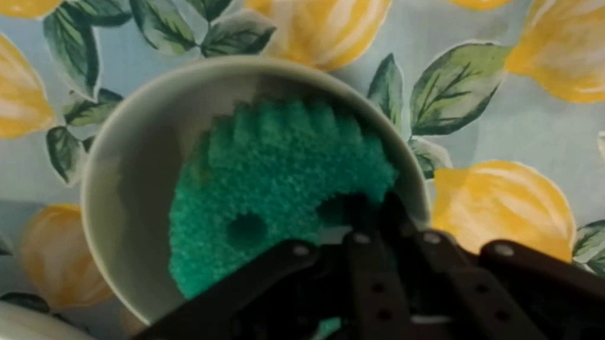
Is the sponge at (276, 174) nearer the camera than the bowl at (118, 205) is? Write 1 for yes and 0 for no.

1

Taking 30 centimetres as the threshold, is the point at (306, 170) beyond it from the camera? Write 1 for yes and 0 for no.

0

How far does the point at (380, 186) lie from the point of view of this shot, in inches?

About 6.3 inches from the camera.

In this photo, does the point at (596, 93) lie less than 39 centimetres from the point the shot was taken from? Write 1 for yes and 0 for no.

1

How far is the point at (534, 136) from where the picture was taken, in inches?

Approximately 9.0 inches.

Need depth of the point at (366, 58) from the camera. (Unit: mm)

218 millimetres, roughly.

